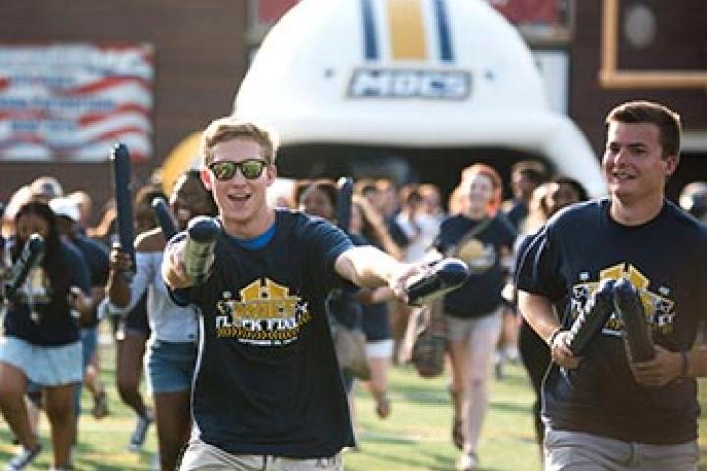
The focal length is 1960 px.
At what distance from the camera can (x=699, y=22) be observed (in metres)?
30.7

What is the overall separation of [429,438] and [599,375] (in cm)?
746

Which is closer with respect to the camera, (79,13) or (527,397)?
(527,397)

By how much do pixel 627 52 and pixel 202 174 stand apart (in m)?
25.1

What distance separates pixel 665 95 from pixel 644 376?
82.9ft

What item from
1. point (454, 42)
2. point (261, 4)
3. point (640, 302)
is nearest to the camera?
point (640, 302)

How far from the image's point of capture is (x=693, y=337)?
6039mm

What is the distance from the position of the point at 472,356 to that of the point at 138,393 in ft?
6.91

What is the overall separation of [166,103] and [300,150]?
8.13 m

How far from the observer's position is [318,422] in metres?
6.06

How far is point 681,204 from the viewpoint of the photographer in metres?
13.2

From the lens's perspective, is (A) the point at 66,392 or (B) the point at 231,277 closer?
(B) the point at 231,277

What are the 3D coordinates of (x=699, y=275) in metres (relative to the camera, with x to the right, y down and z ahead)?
(1.05, 0.12, 5.94)

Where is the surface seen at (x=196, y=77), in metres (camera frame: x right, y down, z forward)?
(-2.43, -2.46, 30.36)

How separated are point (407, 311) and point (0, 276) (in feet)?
27.9

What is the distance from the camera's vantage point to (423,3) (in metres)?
21.8

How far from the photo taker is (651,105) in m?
6.07

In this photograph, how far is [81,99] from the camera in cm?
3012

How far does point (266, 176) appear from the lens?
19.5 feet

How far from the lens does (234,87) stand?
3039 centimetres

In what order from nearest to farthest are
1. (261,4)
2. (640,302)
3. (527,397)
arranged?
(640,302)
(527,397)
(261,4)

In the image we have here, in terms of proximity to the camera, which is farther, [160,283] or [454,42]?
[454,42]

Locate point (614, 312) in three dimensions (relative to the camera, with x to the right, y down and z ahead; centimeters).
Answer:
(74, 22, 552)
